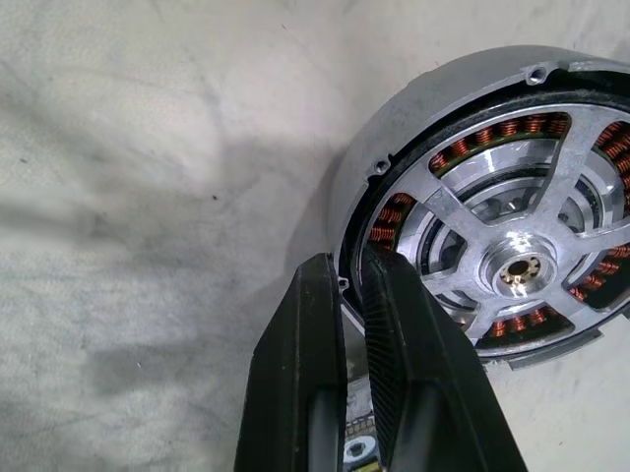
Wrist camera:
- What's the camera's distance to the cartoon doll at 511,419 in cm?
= Cartoon doll not visible
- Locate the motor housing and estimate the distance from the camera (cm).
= 464,246, 9.8 centimeters
